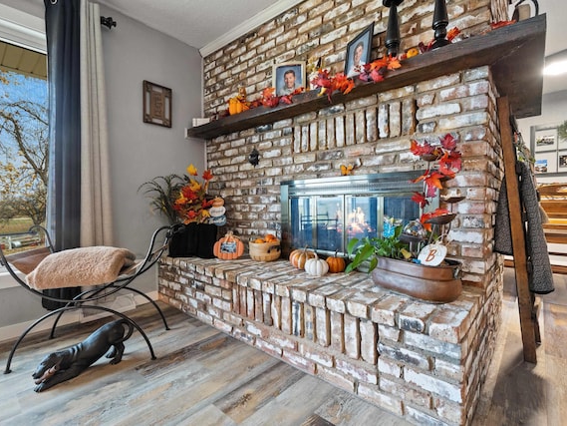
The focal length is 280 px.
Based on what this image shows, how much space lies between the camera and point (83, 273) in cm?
152

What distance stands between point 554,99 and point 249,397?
17.9ft

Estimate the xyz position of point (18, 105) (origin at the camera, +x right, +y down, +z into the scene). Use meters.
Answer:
(-1.98, -0.80, 2.08)

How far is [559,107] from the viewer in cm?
402

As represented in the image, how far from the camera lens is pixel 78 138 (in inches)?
82.8

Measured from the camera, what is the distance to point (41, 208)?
215 cm

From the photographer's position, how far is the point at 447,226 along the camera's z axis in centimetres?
154

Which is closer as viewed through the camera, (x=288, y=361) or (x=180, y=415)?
(x=180, y=415)

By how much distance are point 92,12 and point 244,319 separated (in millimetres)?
2626

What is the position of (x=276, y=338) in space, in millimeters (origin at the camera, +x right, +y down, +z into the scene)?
(-40, 725, 1630)

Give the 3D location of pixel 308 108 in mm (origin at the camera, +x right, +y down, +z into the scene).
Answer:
(183, -768, 2075)

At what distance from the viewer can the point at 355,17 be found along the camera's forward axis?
6.32ft

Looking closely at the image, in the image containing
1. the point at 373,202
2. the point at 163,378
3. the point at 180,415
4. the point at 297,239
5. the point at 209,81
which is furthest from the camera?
the point at 209,81

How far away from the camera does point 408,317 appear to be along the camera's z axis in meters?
1.13

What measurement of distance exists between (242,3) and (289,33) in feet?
1.54

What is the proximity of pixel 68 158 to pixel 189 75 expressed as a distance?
1535mm

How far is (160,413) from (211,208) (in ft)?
5.55

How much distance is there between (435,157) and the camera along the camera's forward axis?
136 cm

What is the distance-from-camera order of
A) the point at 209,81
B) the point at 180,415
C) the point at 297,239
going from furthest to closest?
the point at 209,81
the point at 297,239
the point at 180,415

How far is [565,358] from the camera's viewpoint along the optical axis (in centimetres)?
166

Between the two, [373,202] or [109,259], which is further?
[373,202]

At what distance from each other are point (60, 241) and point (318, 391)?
198 cm

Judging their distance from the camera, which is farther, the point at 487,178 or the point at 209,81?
the point at 209,81
